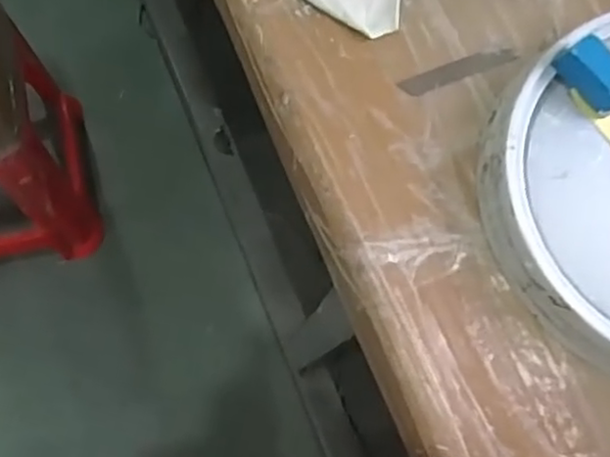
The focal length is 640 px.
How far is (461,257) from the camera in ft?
1.682

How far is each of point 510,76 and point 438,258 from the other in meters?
0.172

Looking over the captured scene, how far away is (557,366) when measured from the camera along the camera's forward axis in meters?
0.502

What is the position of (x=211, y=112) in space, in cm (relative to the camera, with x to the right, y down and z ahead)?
(-17.2, -20.7, 113.4)

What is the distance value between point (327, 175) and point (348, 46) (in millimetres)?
118

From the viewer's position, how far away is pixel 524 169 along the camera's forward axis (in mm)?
522

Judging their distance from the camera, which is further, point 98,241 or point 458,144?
point 98,241

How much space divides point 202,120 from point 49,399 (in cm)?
64.8

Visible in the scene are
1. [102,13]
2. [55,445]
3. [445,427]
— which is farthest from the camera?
[102,13]

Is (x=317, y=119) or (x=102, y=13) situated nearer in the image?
(x=317, y=119)

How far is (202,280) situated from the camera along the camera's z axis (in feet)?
4.352

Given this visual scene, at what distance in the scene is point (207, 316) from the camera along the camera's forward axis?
4.285 feet

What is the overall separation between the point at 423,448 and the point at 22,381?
3.234 feet

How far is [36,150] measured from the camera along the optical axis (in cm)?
99.2

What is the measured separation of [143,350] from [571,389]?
953 millimetres

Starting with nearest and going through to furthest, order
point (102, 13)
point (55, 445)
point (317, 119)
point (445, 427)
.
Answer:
point (445, 427)
point (317, 119)
point (55, 445)
point (102, 13)

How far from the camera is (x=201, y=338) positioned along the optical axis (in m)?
1.296

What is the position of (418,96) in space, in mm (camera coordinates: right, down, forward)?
(87, -107, 556)

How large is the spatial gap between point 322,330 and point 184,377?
45.8cm

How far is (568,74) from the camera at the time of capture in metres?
0.540

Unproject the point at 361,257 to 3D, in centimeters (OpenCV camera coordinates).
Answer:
(4.0, 2.3, 50.6)

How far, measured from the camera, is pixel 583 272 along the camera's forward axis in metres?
0.506

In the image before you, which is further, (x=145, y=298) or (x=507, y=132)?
(x=145, y=298)
